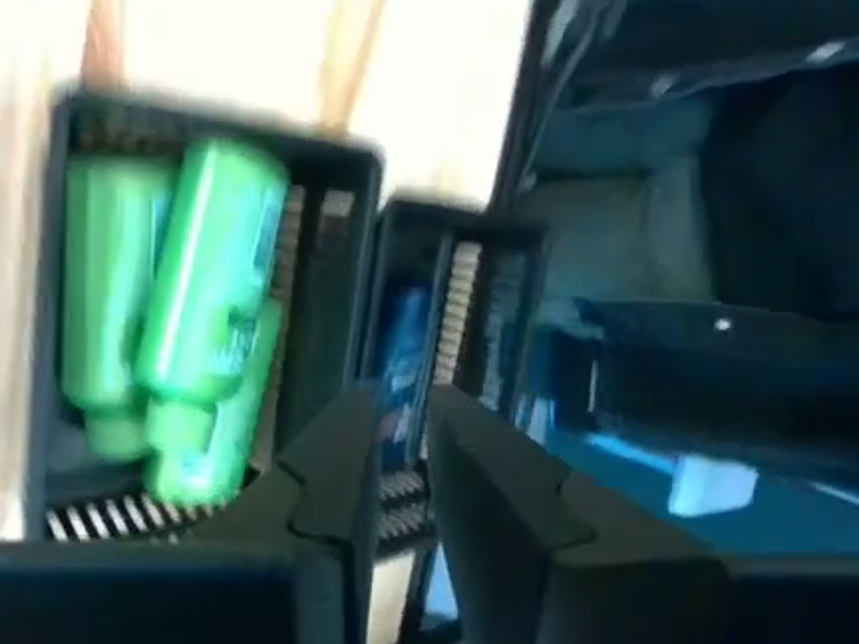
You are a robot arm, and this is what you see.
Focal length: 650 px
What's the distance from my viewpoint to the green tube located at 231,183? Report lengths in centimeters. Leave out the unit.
20.2
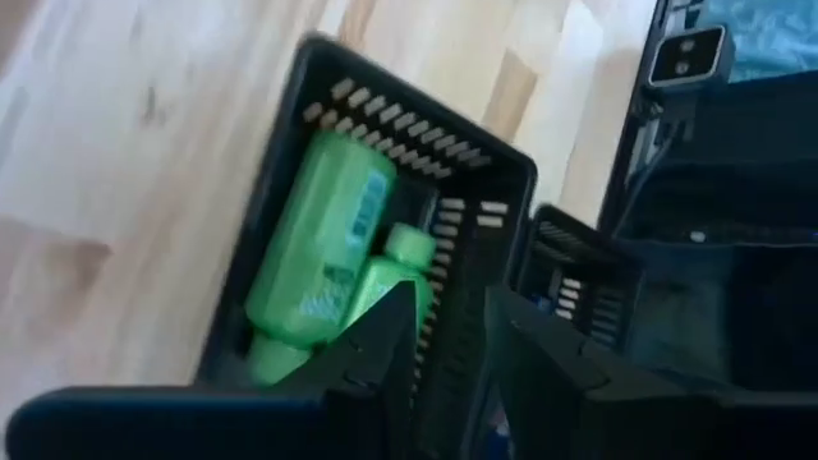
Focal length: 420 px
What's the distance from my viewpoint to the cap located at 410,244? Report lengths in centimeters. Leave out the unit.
18.2
